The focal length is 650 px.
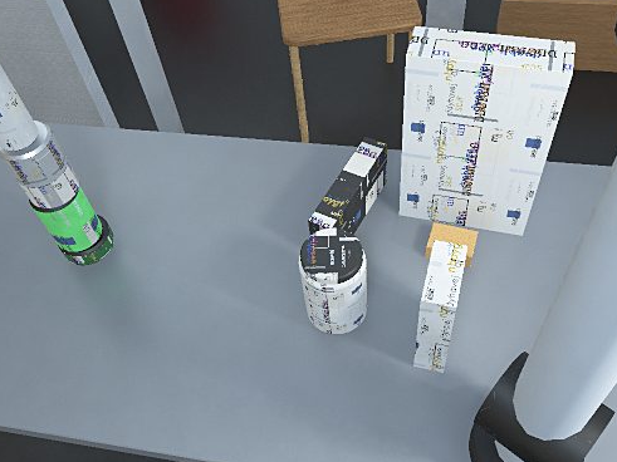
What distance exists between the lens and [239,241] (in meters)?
1.057

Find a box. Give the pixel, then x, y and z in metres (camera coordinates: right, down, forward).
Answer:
[479, 124], at (0.225, -0.139, 0.859)

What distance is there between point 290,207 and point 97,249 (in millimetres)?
319

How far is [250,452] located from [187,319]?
22.9cm

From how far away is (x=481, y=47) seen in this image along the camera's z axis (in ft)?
2.616

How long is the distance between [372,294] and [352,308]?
0.096 meters

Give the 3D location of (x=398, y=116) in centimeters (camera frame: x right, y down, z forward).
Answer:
(33.7, -42.8, 243.5)

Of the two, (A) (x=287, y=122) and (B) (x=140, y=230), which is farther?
(A) (x=287, y=122)

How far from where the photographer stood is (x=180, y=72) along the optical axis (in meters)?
2.695

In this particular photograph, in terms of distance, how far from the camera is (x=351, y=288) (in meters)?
0.846

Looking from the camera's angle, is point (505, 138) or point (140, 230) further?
point (140, 230)

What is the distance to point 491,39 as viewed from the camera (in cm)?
80.4

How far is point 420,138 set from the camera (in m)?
0.909

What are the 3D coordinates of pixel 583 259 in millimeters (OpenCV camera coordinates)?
(198, 20, 468)

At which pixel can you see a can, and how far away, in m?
[72,224], 0.975 m

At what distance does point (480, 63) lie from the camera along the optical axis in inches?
30.78

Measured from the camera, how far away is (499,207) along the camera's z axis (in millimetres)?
978

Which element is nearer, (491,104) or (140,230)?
(491,104)

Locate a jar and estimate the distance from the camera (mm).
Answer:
[333, 280], 825 mm

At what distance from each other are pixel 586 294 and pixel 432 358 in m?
0.410
